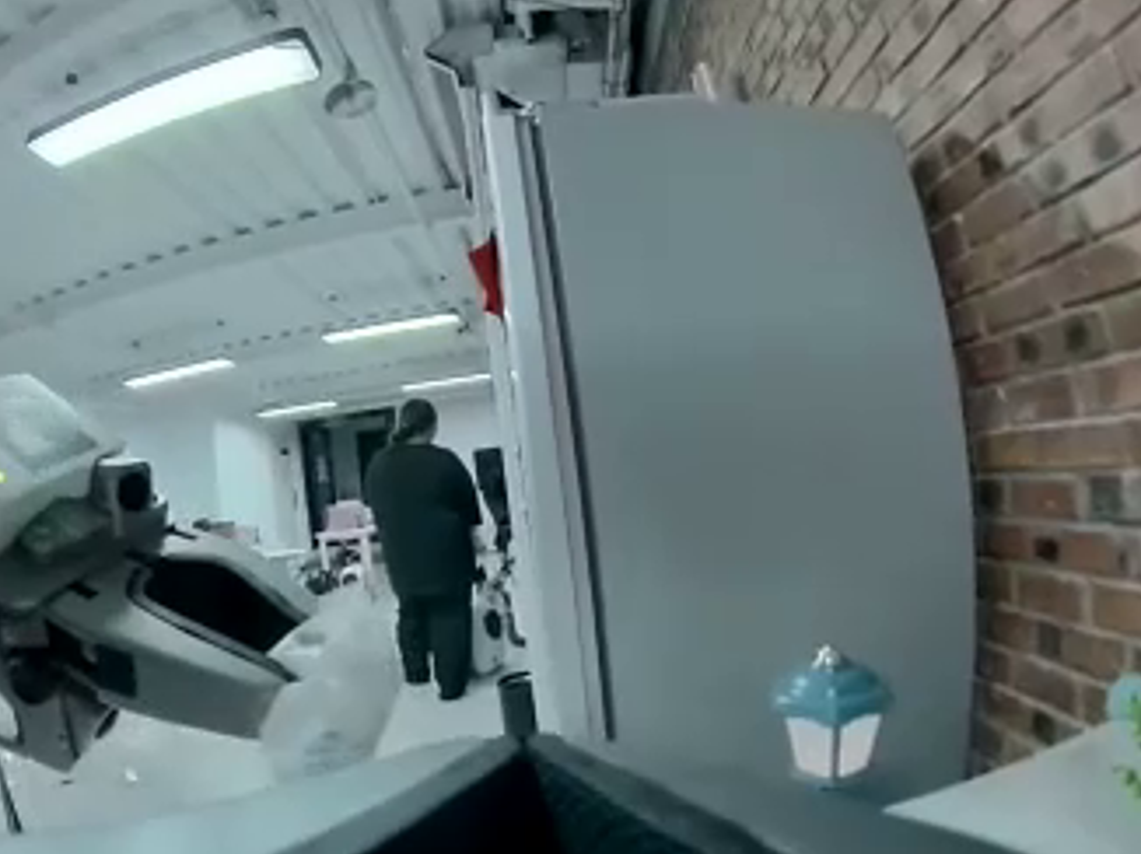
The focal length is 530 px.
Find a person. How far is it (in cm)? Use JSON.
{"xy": [428, 544], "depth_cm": 236.8}
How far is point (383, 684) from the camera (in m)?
0.173
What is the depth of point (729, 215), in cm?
54.0
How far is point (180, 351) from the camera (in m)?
3.430
